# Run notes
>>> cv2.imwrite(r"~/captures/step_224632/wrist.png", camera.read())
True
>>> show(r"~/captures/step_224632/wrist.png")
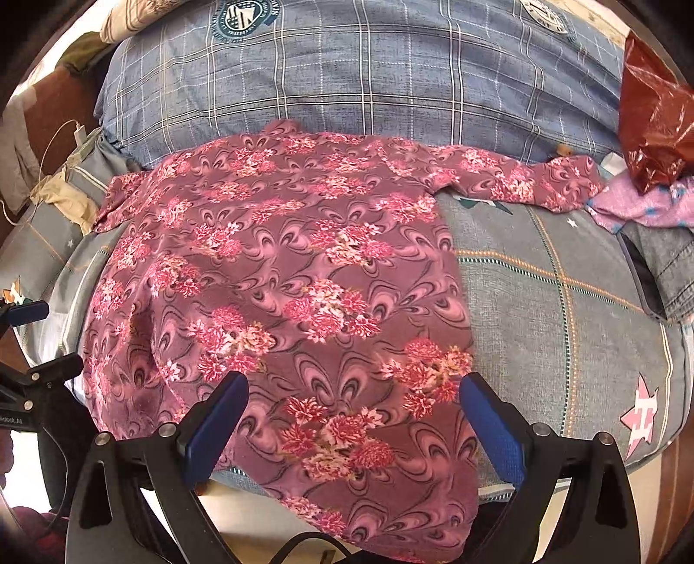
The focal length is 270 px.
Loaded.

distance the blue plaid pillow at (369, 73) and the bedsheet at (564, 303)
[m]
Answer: ~0.444 meters
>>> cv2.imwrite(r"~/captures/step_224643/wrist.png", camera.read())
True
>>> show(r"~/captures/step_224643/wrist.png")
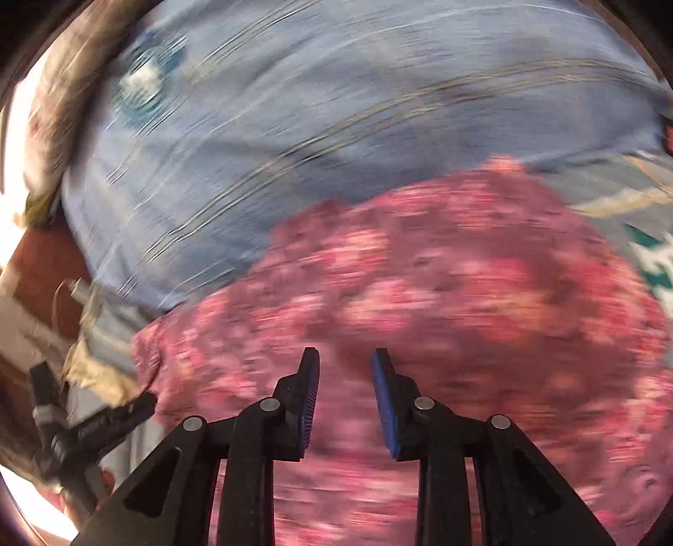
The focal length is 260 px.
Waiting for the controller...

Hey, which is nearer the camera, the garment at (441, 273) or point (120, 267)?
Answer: the garment at (441, 273)
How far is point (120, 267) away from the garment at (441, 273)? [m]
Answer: ~0.534 meters
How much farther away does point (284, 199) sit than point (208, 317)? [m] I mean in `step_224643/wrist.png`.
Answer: ~0.046 meters
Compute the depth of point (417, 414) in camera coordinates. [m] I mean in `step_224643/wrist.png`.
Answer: ~0.072 meters
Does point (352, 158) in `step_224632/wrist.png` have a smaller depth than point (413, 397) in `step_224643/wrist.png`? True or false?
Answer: false
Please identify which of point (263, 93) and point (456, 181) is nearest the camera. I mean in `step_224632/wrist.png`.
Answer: point (456, 181)
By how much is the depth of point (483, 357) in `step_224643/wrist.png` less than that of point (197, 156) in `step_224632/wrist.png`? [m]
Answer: 0.229 meters
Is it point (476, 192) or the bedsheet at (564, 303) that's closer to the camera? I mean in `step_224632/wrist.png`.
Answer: the bedsheet at (564, 303)
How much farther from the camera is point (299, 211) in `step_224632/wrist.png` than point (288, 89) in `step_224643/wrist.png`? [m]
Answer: 0.091 meters
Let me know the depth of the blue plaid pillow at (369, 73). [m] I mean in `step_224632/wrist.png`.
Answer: ~0.335 meters
